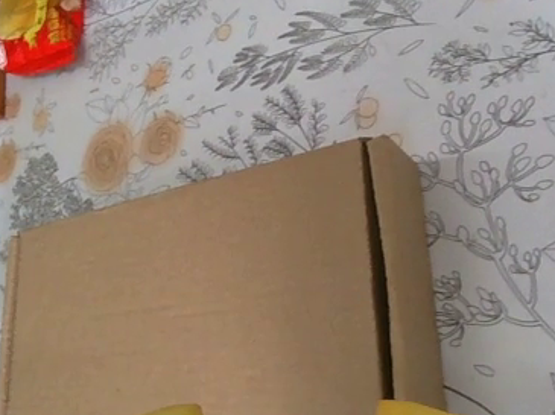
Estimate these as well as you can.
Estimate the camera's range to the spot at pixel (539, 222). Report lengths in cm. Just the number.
20.1

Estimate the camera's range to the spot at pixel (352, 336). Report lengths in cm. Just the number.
18.6

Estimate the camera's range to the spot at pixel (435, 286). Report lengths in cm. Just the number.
21.7

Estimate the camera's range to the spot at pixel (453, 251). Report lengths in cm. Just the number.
21.6

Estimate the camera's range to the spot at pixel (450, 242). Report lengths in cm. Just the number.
21.7

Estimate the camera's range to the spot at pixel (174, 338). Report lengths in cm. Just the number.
22.5

